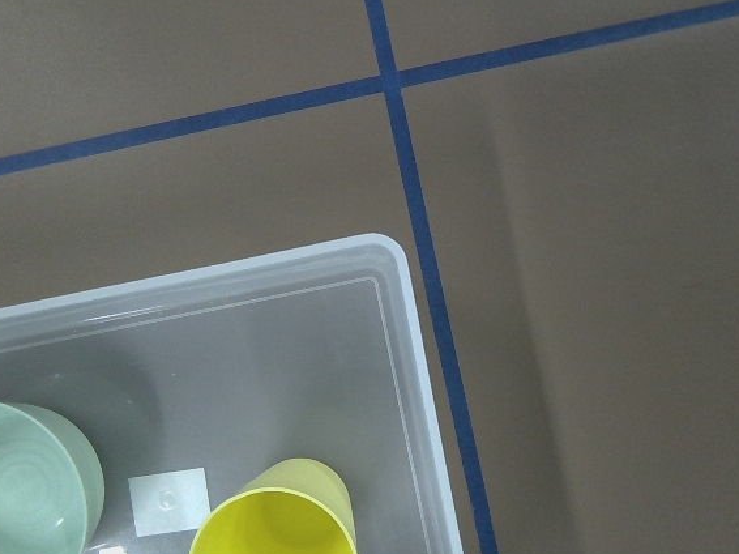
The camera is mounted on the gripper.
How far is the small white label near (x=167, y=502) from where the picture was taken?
About 35.2cm from the camera.
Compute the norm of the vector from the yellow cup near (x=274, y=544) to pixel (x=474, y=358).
Roughly 15.2cm in a straight line.
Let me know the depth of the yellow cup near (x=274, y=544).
Estimated at 33.7cm.
